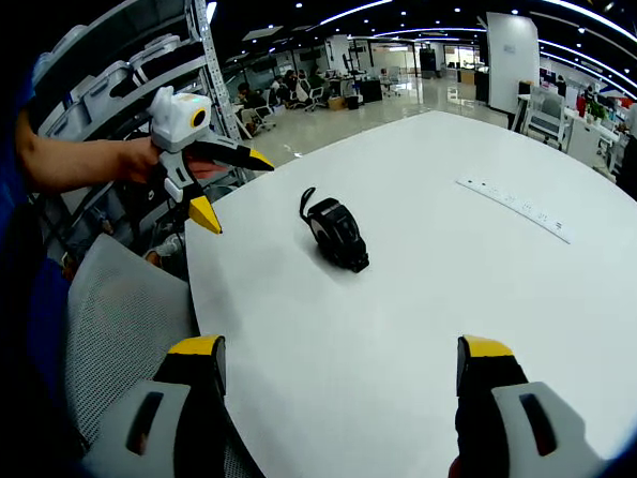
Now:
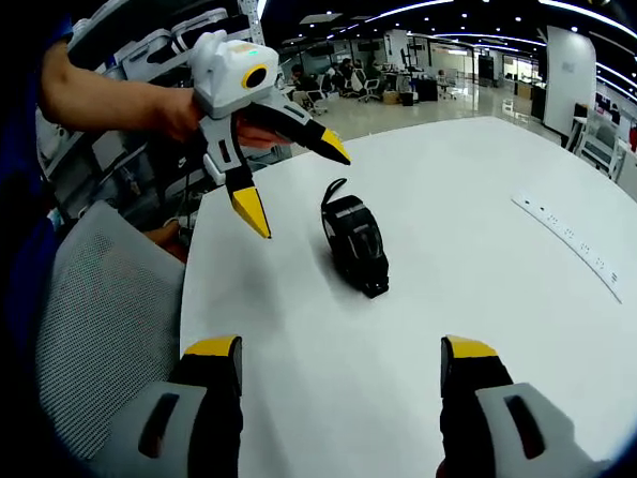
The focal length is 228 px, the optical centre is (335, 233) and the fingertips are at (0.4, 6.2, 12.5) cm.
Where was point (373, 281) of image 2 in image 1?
[356, 259]
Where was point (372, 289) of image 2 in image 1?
[356, 265]
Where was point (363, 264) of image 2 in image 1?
[347, 247]
